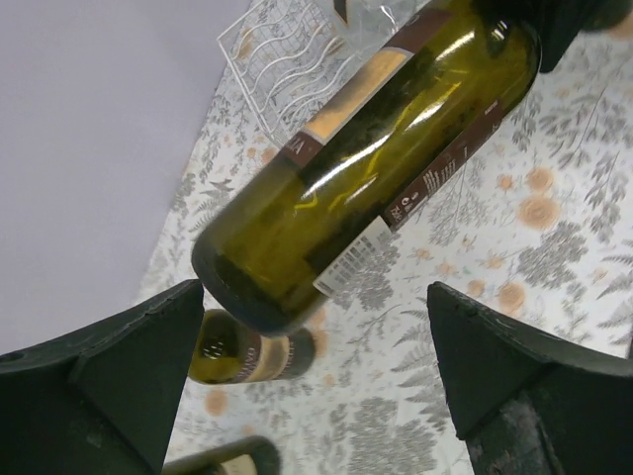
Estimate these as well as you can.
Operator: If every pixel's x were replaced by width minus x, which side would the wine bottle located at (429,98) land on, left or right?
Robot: Left
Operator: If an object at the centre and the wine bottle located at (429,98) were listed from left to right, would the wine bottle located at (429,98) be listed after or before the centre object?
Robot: After
